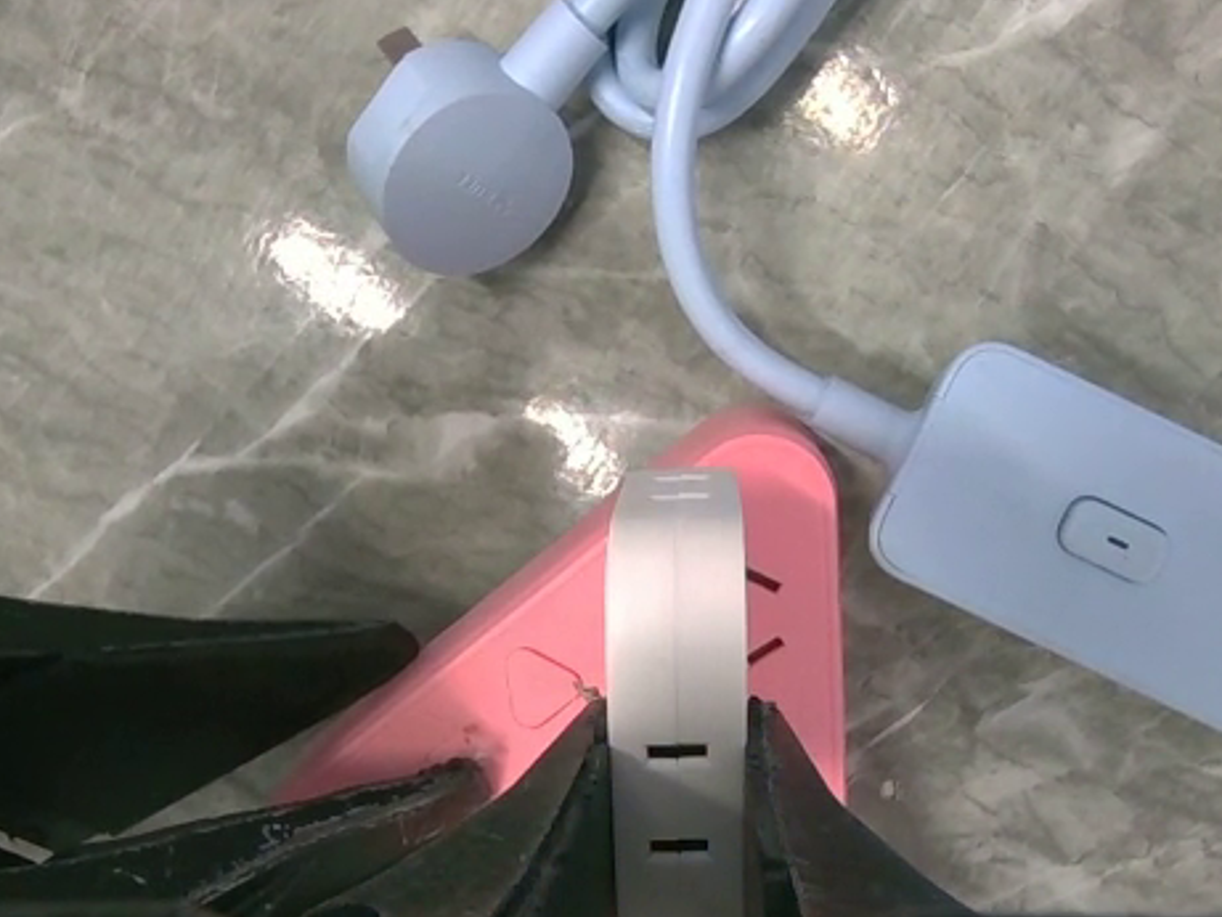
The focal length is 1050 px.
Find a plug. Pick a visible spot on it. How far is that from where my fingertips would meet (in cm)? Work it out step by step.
Where the fingertips would meet: at (681, 728), depth ≈ 14.9 cm
Plug: at (462, 160), depth ≈ 17.2 cm
Ahead = object depth - fingertip depth = 17.2 - 14.9 = 2.3 cm
Right of the fingertips ≈ -3.7 cm
Down from the fingertips ≈ -9.1 cm
Total distance = √(ahead² + right² + down²) = √(2.3² + (-3.7)² + (-9.1)²) = 10.1 cm
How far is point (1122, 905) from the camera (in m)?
0.233
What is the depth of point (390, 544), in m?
0.231
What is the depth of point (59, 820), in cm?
18.8
